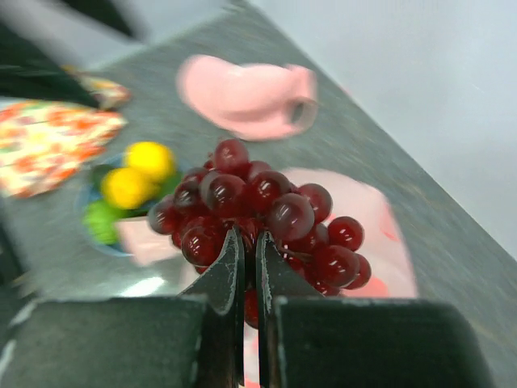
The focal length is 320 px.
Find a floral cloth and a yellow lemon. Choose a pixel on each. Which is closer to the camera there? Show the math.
Floral cloth: at (49, 137), depth ≈ 58.4 cm
Yellow lemon: at (151, 158), depth ≈ 52.5 cm
Compare the depths: 52.5 < 58.4
Answer: yellow lemon
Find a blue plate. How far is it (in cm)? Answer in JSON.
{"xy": [86, 196], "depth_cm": 55.1}
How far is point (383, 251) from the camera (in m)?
0.466
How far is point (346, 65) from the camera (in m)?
0.670
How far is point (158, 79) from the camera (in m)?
0.692
